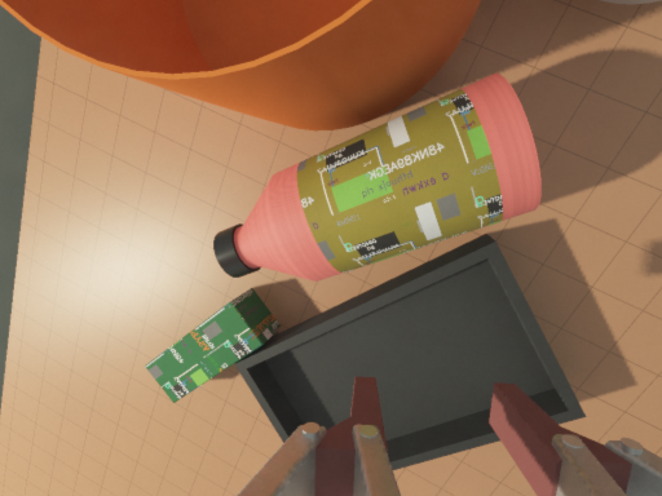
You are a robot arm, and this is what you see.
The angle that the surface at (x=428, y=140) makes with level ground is 27 deg.
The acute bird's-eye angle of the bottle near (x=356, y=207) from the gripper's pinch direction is 24 deg.
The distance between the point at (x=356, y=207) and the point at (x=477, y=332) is 11.8 centimeters.
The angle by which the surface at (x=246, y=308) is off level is 89 deg.
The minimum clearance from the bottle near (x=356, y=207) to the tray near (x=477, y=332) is 1.0 centimeters.
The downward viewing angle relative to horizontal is 72 deg.
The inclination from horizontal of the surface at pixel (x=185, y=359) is 0 deg.
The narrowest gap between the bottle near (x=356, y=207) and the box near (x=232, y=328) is 2.0 centimeters.
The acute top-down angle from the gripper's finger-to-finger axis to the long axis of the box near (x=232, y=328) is 39 deg.
